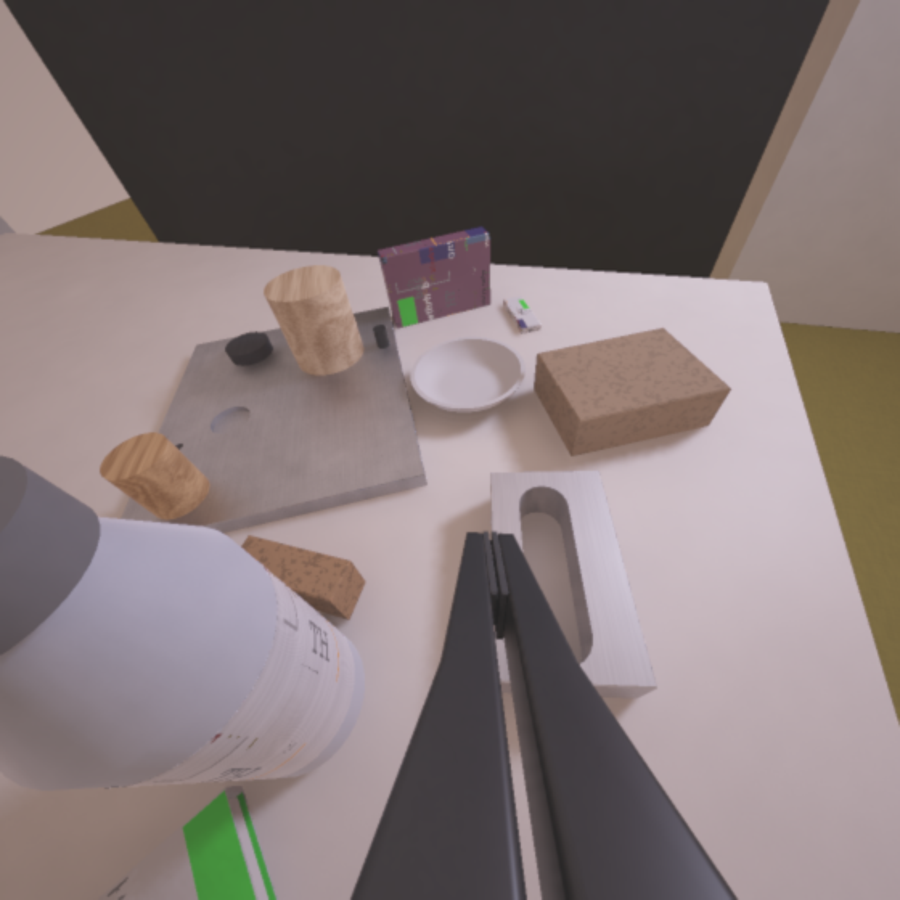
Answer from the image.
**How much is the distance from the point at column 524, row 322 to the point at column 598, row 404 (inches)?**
5.2

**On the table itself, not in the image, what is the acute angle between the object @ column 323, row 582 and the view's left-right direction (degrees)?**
16

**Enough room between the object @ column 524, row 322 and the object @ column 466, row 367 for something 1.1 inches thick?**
Yes.

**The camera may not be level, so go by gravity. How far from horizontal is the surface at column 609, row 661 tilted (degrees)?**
0

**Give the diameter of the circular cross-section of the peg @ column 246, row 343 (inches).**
1.3

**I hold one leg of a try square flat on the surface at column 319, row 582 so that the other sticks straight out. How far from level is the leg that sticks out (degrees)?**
90

